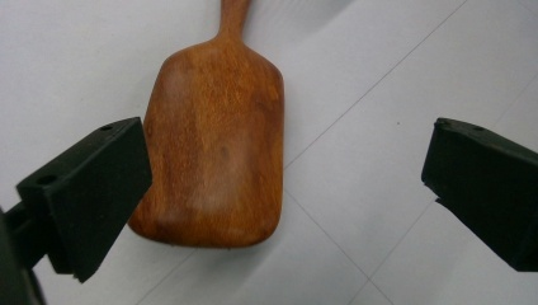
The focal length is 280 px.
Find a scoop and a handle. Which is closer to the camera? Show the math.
Scoop: at (209, 206), depth ~ 13.4 cm
Handle: at (234, 26), depth ~ 19.6 cm
Depths: 13.4 < 19.6
Closer to the camera: scoop
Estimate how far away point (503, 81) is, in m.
0.24
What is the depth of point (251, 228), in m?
0.14
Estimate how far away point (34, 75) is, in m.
0.20
